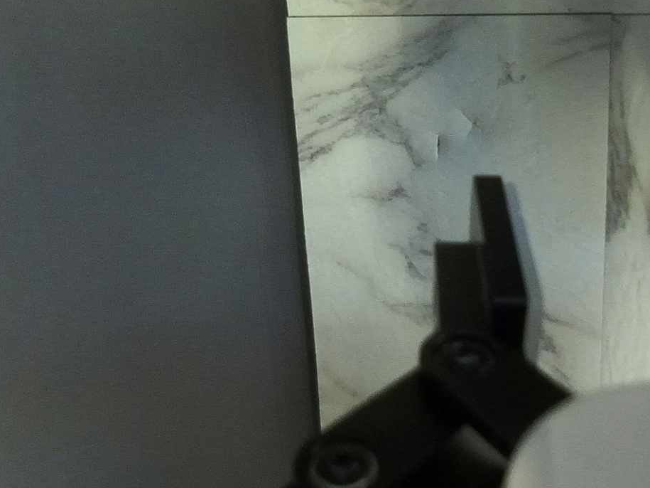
1. depth from camera for point <403, 198>
[1] 13 inches
[2] 8 inches
[3] 4 inches
[4] 22 inches
[1]
2. How far away does point <0, 218> sit from the point where this was shot?
[1] 18 inches
[2] 12 inches
[2]
3. Tell me whether point <392, 48> is closer to the camera than point <265, 158>.
[1] Yes
[2] No
[1]
4. the depth at point <638, 296>?
[1] 10 inches
[2] 20 inches
[1]
5. Which of point <543, 98> and point <24, 444> is at the front, depth-wise?
[1] point <543, 98>
[2] point <24, 444>
[1]
6. how far between point <0, 218> and point <392, 48>
[1] 4 inches
[2] 6 inches
[3] 2 inches
[2]
